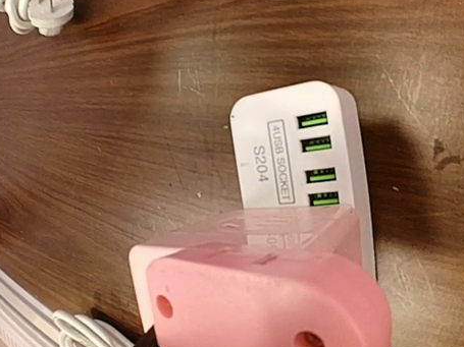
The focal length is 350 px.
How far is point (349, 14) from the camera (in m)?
0.153
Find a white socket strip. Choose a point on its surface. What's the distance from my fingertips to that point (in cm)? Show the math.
Where the fingertips would meet: pixel (259, 340), depth ≈ 9.2 cm
White socket strip: pixel (299, 153), depth ≈ 13.7 cm
Ahead = object depth - fingertip depth = 13.7 - 9.2 = 4.5 cm
Right of the fingertips ≈ 1.6 cm
Down from the fingertips ≈ -5.5 cm
Straight-line distance = sqrt(ahead^2 + right^2 + down^2) = sqrt(4.5^2 + 1.6^2 + (-5.5)^2) = 7.3 cm
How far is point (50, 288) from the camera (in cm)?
26.9
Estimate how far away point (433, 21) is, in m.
0.137
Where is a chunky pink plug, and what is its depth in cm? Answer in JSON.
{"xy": [269, 325], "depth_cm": 5.7}
